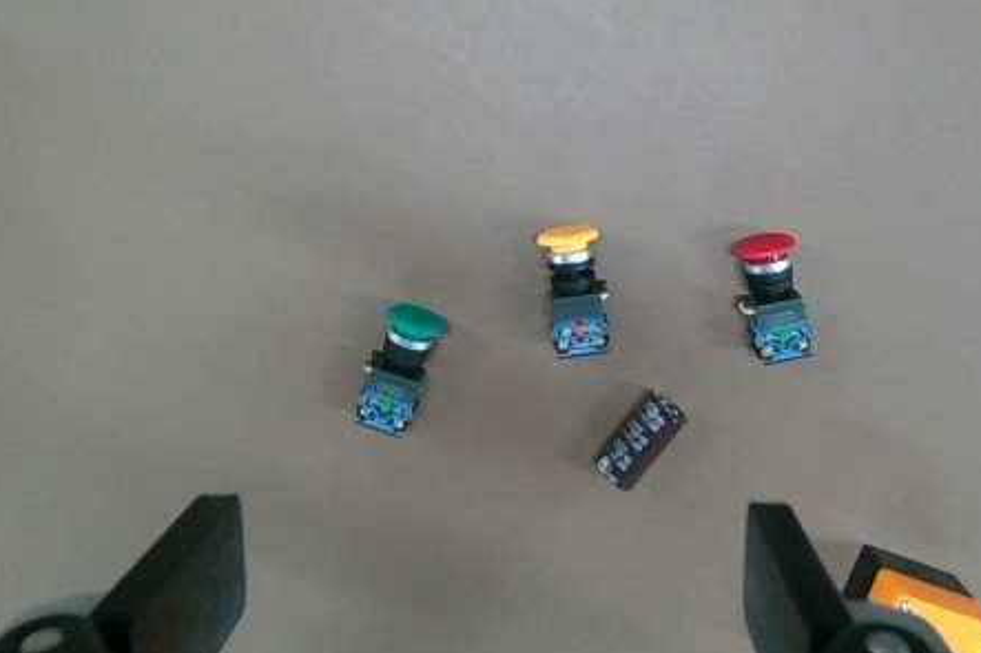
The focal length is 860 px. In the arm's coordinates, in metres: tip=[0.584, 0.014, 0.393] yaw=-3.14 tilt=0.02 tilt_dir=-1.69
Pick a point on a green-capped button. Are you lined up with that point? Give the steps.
Green-capped button: pixel (412, 319)
Going straight down, the gripper lands at: (535, 244)
Offset right in the image ≈ -0.076 m
Offset up in the image ≈ -0.043 m
Image right, in the arm's axes = (cos(yaw), sin(yaw)) = (cos(-3.14), sin(-3.14)) = (-1.000, -0.002)
Image up, in the arm's axes = (-sin(yaw), cos(yaw)) = (0.002, -1.000)
Move = offset right * image right + offset up * image up = -0.076 * (-1.000, -0.002) + (-0.043) * (0.002, -1.000) = (0.076, 0.043) m
Target = tip + move = (0.584, 0.014) + (0.076, 0.043) = (0.660, 0.057) m
Length of the move = sqrt(0.076^2 + 0.043^2) = 0.087 m
Lined up (within 0.02 m)? 0.087 >= 0.02, so no
